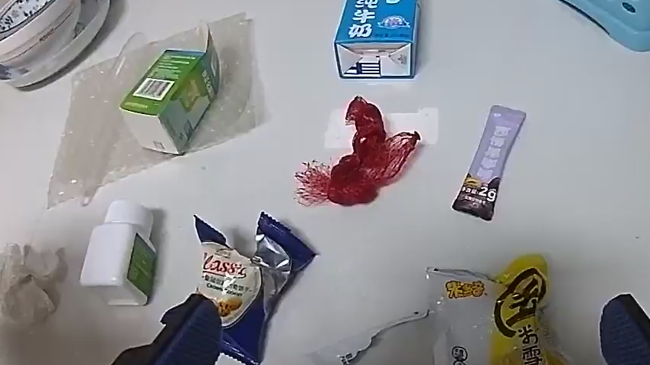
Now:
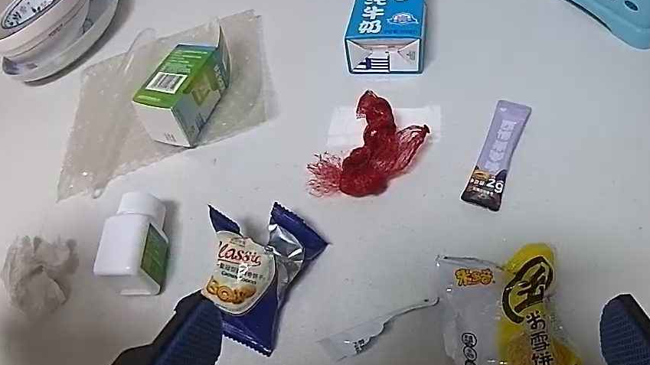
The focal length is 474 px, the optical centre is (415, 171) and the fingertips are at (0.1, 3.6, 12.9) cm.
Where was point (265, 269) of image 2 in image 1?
[251, 281]
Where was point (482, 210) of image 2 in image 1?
[474, 220]
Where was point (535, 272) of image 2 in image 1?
[528, 284]
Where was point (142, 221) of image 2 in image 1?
[128, 231]
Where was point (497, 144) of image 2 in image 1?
[490, 151]
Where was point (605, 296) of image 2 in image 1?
[604, 298]
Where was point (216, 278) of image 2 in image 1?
[201, 290]
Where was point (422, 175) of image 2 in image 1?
[412, 183]
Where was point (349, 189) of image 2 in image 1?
[338, 198]
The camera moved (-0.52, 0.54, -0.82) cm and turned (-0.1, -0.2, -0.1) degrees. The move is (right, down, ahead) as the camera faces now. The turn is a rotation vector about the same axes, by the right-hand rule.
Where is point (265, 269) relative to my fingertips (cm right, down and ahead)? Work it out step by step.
Match in image 1: (251, 281)
Lens distortion: too large to triangulate
Depth ~ 26.8 cm
Right of the camera ~ -8.9 cm
Down from the camera ~ 5.8 cm
From the fingertips = (right, down, depth) - fingertips = (-8.9, 5.8, 26.8) - (0.1, 3.6, 12.9) = (-9.0, 2.2, 13.9) cm
Is that point where the fingertips would close? no
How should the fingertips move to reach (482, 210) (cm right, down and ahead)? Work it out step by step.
Match in image 1: (474, 220)
Lens distortion: small
With the camera's turn undone = (474, 220) rotated by (0.1, 0.2, 0.1) degrees = (476, 219)
Shift in y = 219 - 210 = 9 px, too small to triangulate
Depth ~ 32.4 cm
Right of the camera = (x - centre x) * depth / focal length = (482 - 415) * 32.4 / 474 = 4.6 cm
Down from the camera = (y - centre y) * depth / focal length = (210 - 171) * 32.4 / 474 = 2.7 cm
From the fingertips = (right, down, depth) - fingertips = (4.6, 2.7, 32.4) - (0.1, 3.6, 12.9) = (4.5, -0.9, 19.5) cm
Is that point where the fingertips would close? no
